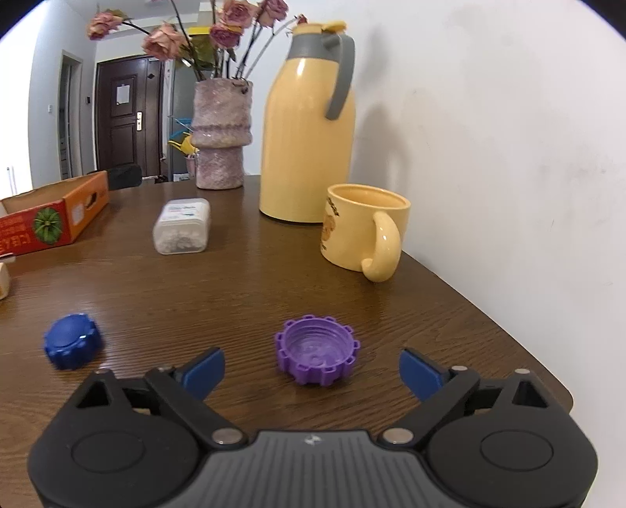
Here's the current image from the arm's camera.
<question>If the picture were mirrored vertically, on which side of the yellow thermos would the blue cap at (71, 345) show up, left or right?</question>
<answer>Left.</answer>
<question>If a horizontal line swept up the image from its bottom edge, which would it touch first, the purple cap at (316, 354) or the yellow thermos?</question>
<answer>The purple cap.</answer>
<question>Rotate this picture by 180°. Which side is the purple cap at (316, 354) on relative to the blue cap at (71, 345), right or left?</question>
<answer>Left.</answer>
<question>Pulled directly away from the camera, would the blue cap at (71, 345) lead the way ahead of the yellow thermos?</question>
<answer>No.</answer>
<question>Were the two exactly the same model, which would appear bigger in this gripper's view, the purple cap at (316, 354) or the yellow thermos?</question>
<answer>The purple cap.</answer>
